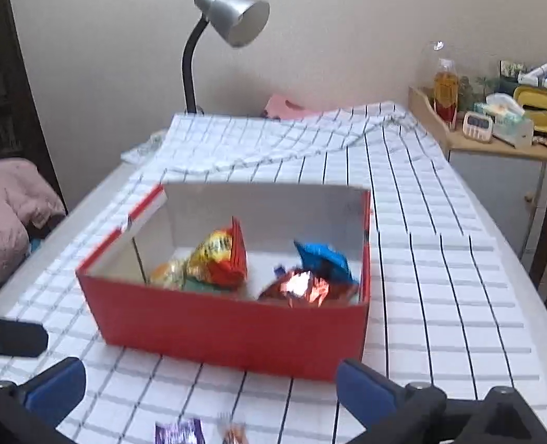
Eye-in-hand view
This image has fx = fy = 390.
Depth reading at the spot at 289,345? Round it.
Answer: 13in
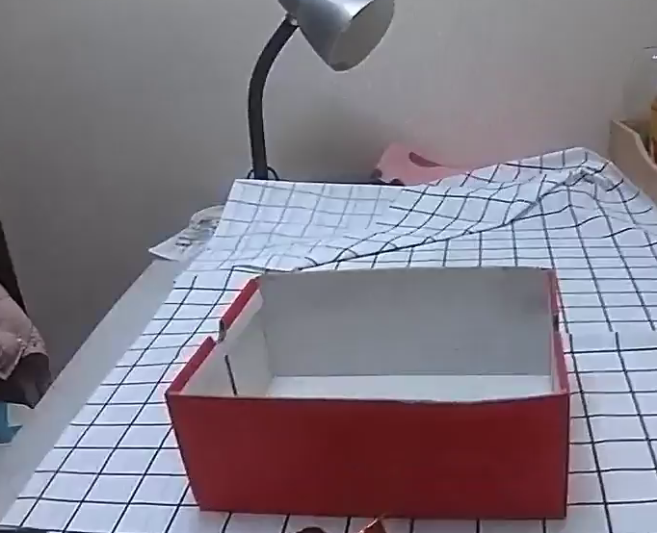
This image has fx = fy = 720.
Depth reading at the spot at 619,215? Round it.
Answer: 40in
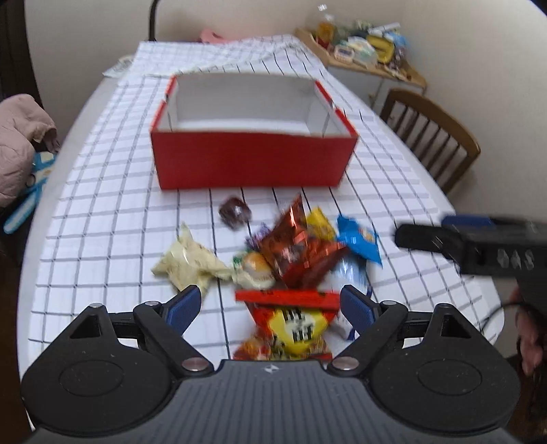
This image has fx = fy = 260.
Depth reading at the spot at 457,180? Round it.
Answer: 33in
